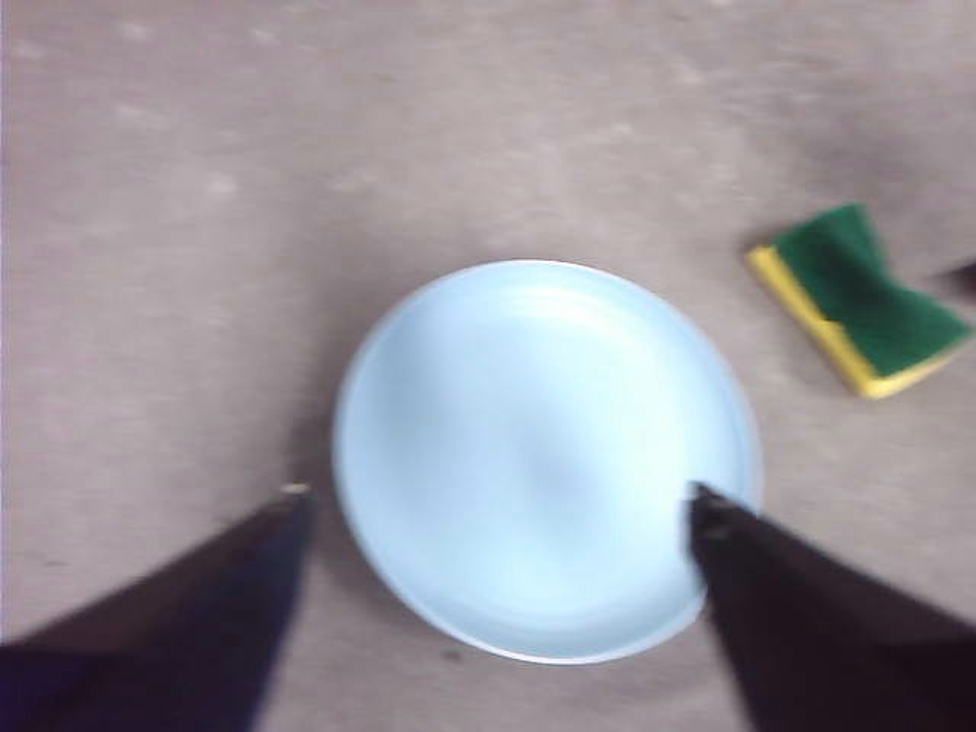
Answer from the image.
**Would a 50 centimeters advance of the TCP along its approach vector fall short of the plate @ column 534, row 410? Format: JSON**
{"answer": false}

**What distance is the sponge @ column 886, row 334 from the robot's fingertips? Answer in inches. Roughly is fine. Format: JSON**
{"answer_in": 13}

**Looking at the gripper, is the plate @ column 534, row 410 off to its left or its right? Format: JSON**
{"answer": "right"}

